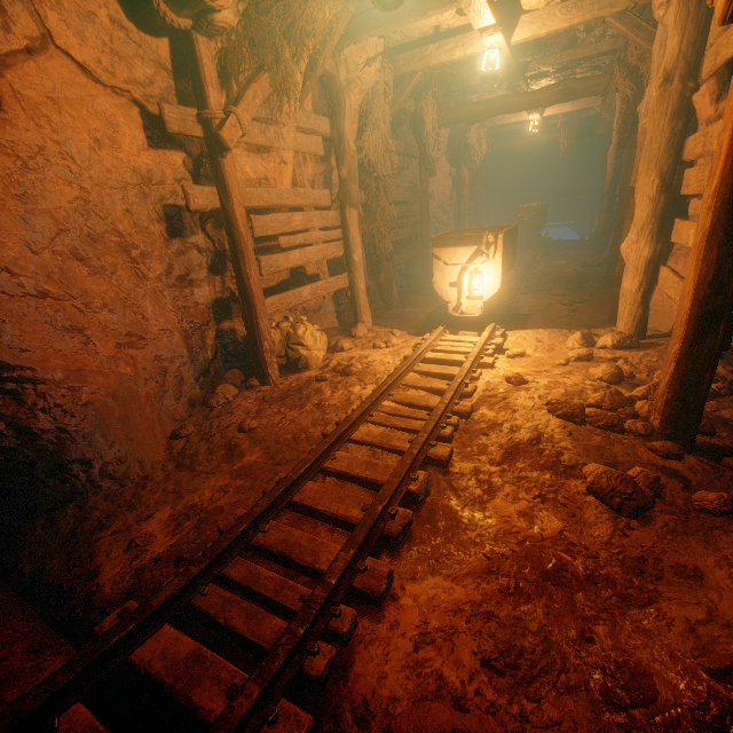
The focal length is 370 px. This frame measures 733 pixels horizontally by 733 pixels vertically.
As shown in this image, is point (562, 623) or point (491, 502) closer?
point (562, 623)

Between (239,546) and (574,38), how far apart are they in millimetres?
9549

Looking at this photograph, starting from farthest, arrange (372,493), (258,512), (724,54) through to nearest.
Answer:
(724,54)
(372,493)
(258,512)

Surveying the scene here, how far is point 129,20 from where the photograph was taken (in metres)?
3.29

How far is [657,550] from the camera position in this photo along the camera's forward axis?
2131 millimetres

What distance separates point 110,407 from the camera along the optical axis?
3.16 m

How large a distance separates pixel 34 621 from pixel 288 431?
2100mm

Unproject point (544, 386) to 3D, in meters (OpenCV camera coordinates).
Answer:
(1.86, 0.21, 3.83)

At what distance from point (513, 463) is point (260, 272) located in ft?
12.1

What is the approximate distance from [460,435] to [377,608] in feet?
5.76

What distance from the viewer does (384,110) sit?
21.2 ft

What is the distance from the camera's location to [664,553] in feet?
6.86

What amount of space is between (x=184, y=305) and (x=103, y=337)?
1.13 meters

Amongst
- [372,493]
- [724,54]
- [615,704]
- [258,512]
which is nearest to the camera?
[615,704]

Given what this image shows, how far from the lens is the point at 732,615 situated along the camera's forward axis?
5.41ft

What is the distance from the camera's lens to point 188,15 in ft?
10.5

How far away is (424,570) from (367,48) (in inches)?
285

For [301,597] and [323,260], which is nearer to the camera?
[301,597]

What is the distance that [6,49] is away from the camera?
2553mm

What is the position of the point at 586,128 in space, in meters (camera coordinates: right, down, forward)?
(7.24, -7.80, 12.03)

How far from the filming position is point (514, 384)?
12.9ft

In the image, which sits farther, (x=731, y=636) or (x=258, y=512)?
(x=258, y=512)

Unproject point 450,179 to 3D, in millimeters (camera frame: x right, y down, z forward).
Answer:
(2713, -6035, 11812)
